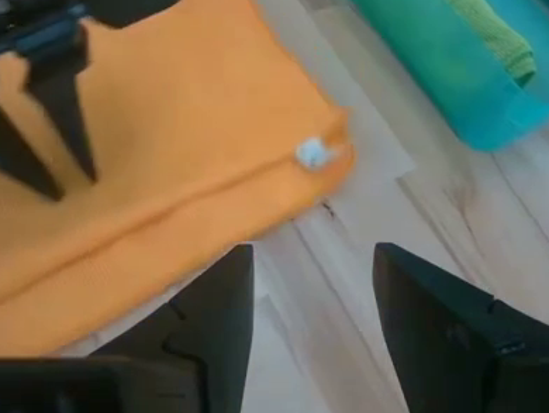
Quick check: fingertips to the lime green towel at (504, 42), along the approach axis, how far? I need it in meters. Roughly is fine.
0.20 m.

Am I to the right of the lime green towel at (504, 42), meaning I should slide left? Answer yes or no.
No.

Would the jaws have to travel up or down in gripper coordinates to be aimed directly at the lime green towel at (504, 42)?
Up.

